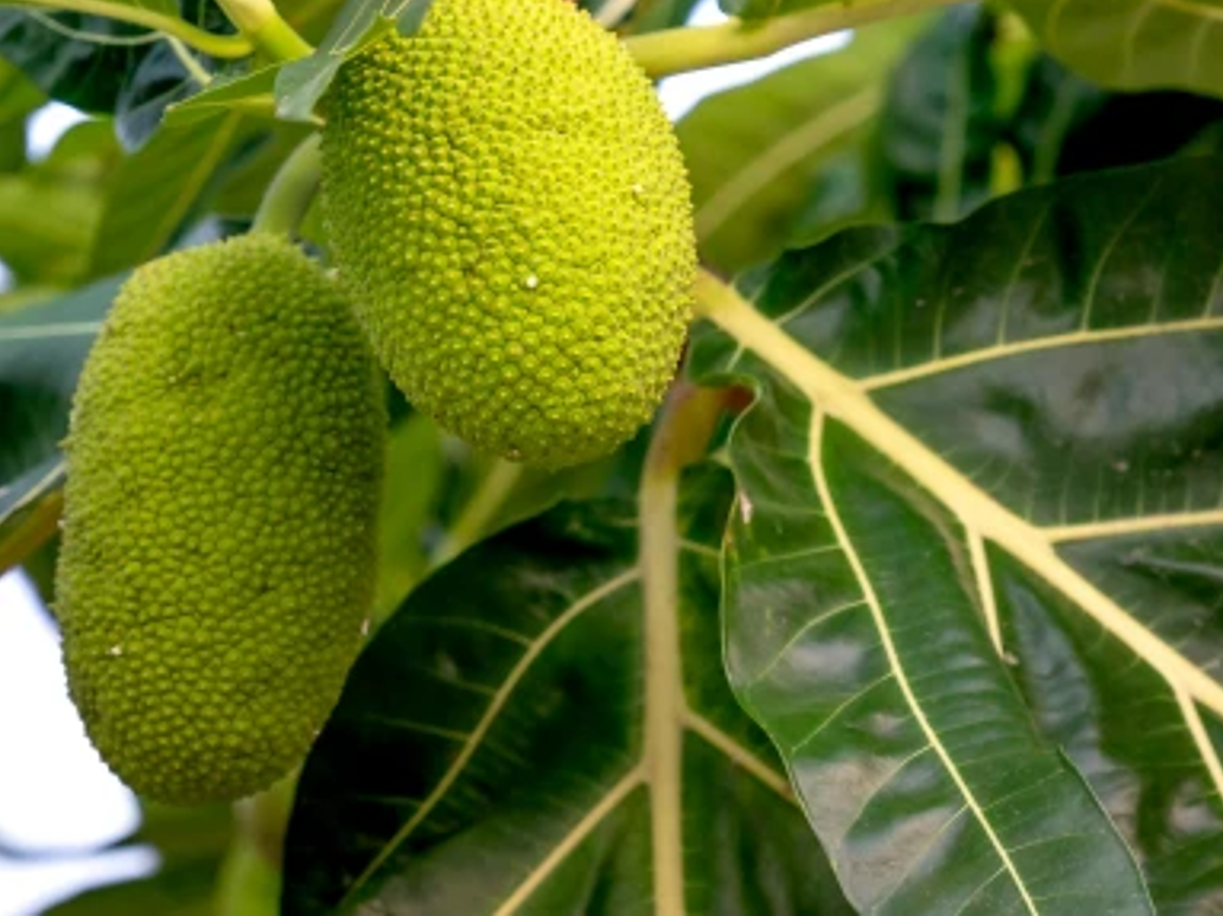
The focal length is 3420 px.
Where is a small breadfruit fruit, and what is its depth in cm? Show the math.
Position in the image: (218, 521)
Endpoints: (186, 802), (250, 234)
Size in the image = √((250 − 186)² + (802 − 234)²) = 572 px
True size ≈ 13.3 cm
Depth = focal length × true size ÷ size in the image = 3420 × 13.3 ÷ 572 = 79.5 cm
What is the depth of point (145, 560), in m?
0.79
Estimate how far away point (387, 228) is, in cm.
75.1
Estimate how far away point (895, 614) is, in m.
0.82
